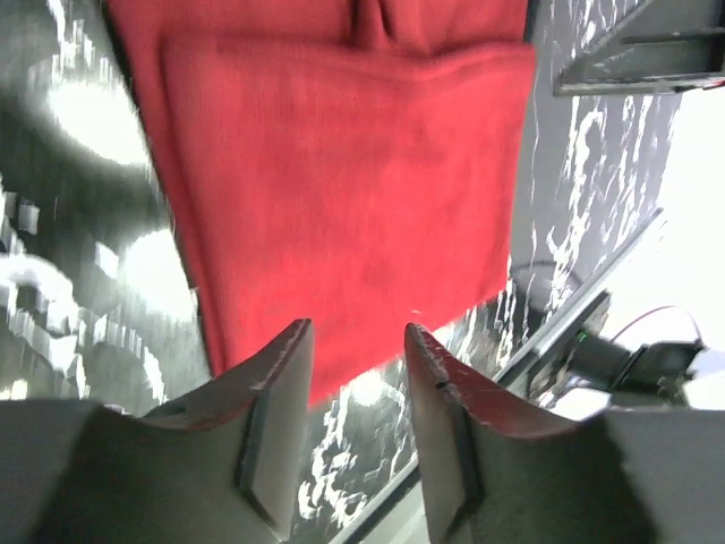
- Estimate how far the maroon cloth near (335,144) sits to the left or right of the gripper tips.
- Left by 0.012 m.
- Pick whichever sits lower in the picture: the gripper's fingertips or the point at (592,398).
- The point at (592,398).
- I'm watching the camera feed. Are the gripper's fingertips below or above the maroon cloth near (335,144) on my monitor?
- Below.
